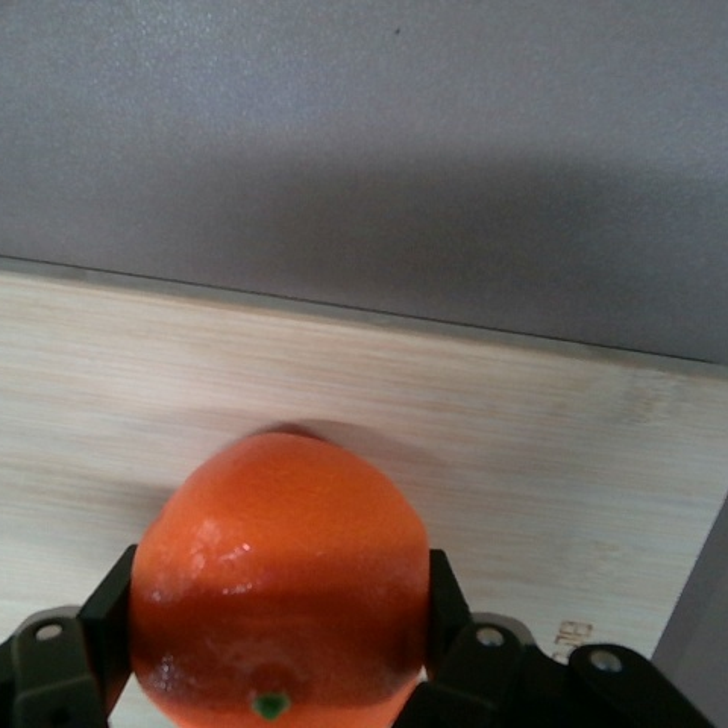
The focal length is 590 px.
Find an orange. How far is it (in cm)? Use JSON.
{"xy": [279, 584], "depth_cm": 11.7}
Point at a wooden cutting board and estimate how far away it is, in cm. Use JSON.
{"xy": [23, 405], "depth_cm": 16.3}
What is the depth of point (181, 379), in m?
0.158
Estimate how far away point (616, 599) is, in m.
0.179
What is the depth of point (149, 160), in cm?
15.1
